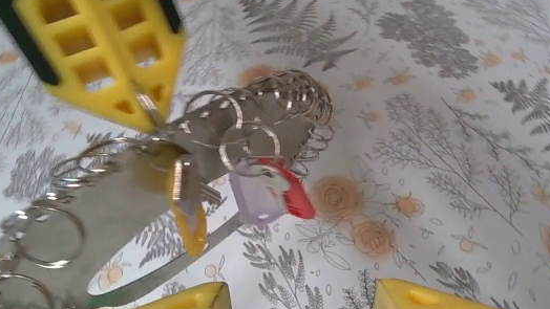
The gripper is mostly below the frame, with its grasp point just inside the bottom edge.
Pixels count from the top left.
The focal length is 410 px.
1. L/R offset to the yellow key at [192, 220] from the tips? Answer in a sentence.
The horizontal offset in the image from the tool tip to the yellow key at [192, 220] is 0.043 m to the left.
2. What distance separates the yellow key at [192, 220] from the camera? Tell me briefly.
The depth of the yellow key at [192, 220] is 0.164 m.
